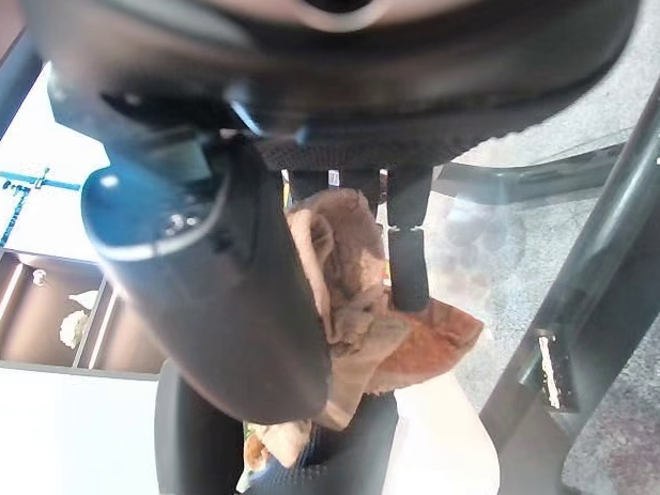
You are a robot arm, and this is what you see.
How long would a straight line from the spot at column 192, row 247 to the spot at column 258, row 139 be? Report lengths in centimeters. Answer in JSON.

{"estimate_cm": 2.4}

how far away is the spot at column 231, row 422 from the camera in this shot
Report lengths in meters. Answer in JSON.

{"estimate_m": 0.131}

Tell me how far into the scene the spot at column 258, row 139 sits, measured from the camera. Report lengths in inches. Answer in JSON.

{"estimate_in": 2.4}

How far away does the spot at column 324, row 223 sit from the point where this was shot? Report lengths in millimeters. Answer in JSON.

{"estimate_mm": 96}

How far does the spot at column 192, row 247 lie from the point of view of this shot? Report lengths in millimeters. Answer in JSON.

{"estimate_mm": 54}

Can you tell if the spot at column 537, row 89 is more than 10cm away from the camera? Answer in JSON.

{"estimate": false}

